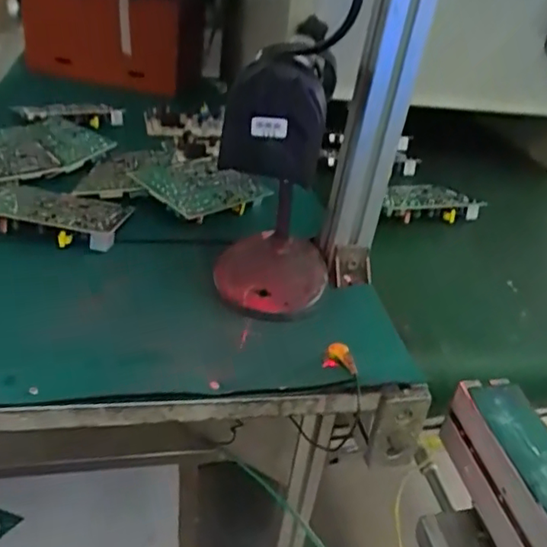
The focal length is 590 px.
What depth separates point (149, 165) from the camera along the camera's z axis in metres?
0.698

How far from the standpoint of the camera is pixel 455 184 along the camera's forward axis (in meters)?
0.814

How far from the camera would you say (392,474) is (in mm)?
1032

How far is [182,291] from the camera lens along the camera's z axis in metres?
0.569

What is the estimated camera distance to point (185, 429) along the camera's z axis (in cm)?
69.1

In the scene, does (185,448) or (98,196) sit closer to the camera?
(98,196)

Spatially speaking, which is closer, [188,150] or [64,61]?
[188,150]

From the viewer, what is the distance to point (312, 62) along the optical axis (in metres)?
0.507

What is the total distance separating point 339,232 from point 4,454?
468 mm

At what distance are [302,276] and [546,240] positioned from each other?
16.55 inches

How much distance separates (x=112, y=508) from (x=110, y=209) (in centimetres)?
43.3

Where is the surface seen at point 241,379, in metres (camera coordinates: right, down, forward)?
(-0.024, 0.081, 0.451)

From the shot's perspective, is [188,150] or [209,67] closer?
[188,150]

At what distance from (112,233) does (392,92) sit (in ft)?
0.941

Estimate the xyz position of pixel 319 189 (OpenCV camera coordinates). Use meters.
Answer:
(0.046, -0.084, 0.584)

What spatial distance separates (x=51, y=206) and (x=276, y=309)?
25.4 cm

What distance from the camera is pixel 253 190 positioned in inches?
26.61

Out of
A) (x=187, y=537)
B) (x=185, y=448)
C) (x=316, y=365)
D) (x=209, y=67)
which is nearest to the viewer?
(x=316, y=365)

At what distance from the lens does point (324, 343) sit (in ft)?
1.573

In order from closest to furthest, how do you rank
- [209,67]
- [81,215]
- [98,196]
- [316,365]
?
[316,365] < [81,215] < [98,196] < [209,67]

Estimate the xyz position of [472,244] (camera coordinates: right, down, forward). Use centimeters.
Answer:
(25.1, -3.7, 73.8)

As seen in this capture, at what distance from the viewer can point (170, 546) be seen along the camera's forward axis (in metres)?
0.881

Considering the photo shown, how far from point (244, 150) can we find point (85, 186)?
290mm
